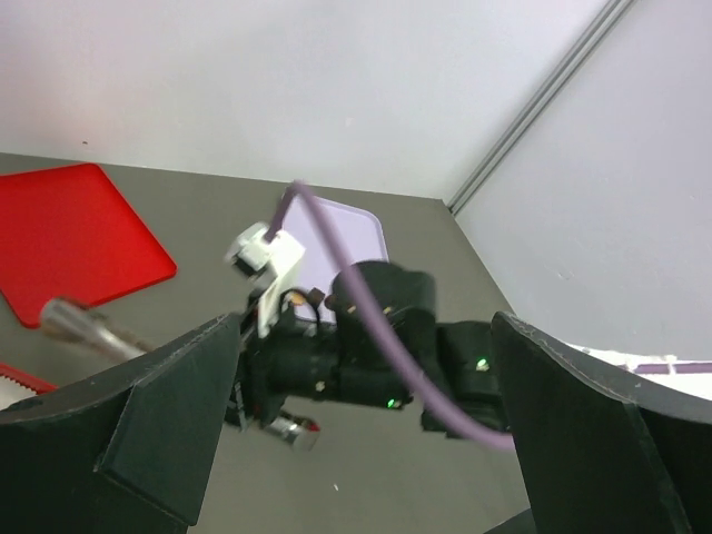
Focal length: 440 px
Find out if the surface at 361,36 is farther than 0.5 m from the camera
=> yes
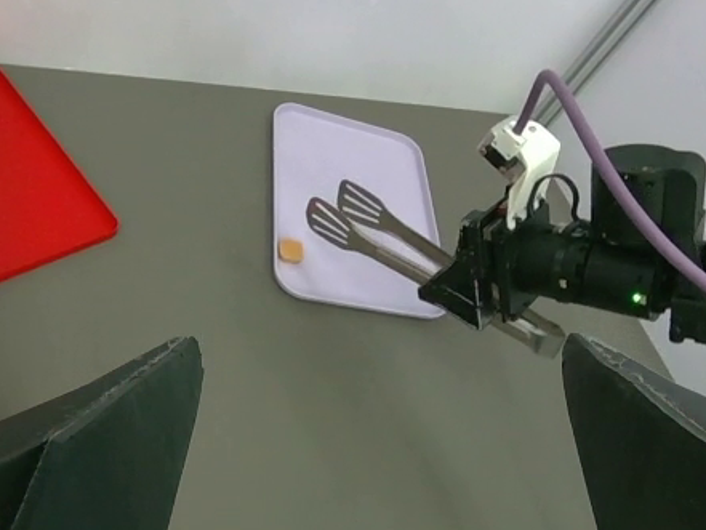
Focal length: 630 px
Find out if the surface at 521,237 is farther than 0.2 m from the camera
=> yes
